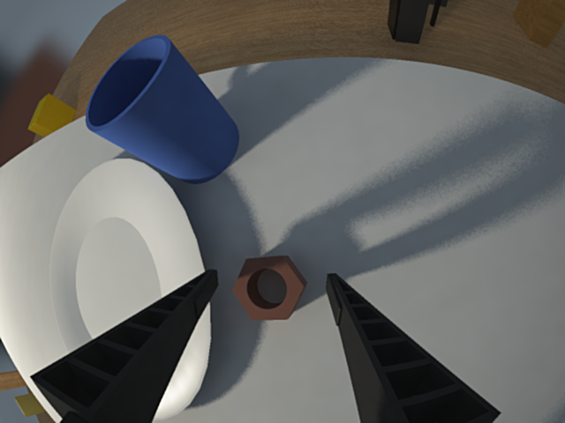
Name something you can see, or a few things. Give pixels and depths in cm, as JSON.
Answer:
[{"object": "nut", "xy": [256, 300], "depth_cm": 14.3}, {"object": "plate", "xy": [126, 263], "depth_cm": 18.2}, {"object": "mug", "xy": [163, 113], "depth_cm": 10.4}]

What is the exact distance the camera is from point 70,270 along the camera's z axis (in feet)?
0.655

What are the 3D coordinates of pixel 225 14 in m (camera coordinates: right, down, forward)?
(-0.510, -1.767, 1.571)

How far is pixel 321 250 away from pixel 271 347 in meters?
0.077

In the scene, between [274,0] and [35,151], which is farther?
[274,0]

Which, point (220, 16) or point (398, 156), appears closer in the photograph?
point (398, 156)

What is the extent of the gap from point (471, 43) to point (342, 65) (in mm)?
1938

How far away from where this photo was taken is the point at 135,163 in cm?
18.2

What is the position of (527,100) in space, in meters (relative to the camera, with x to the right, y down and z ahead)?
(0.250, -0.113, 0.129)

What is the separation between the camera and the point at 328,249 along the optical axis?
5.96 inches

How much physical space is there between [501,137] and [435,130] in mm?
70

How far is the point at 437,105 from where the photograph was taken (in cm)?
15.2

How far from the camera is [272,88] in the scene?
187 millimetres

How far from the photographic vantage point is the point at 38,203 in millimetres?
267

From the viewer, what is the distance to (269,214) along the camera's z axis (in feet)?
0.541

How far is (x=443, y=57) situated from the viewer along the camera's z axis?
1.063 metres

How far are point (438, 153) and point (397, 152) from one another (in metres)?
0.033

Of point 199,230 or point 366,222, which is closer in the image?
point 366,222
